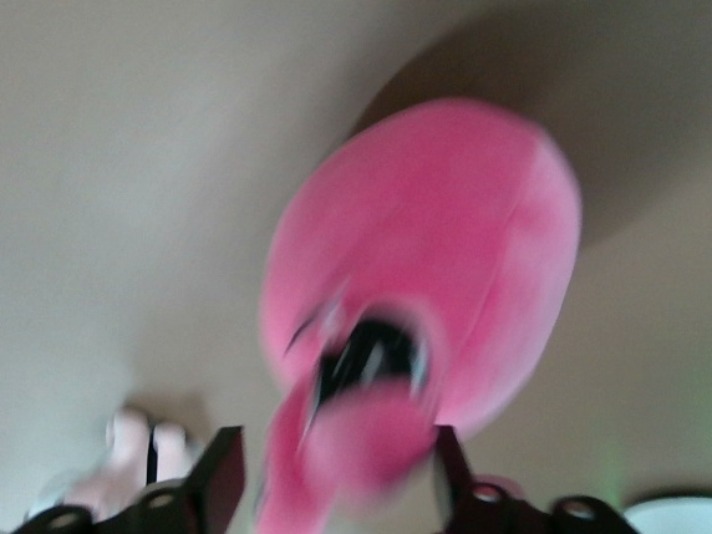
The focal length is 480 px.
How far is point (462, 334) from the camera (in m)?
0.171
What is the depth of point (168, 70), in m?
0.265
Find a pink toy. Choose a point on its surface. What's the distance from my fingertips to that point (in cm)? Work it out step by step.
Where the fingertips would meet: pixel (337, 445), depth ≈ 16.4 cm
Pink toy: pixel (431, 235), depth ≈ 17.7 cm
Forward = object depth - fingertip depth = 17.7 - 16.4 = 1.3 cm
Right of the fingertips ≈ 3.4 cm
Down from the fingertips ≈ -7.2 cm
Distance = √(forward² + right² + down²) = √(1.3² + 3.4² + (-7.2)²) = 8.1 cm
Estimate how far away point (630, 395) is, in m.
0.406
